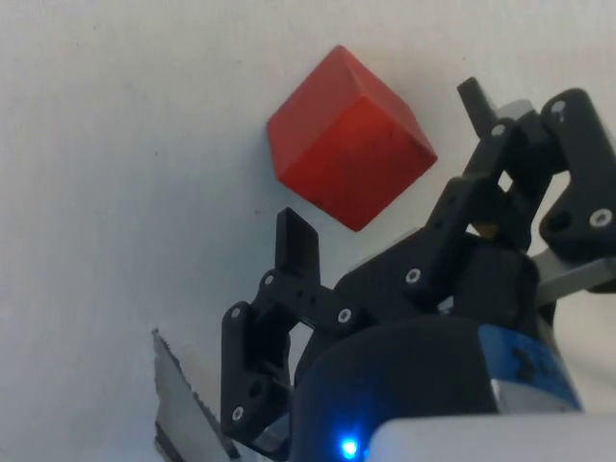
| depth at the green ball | Can't see any green ball. |
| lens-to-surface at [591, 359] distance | 43.4 cm. |
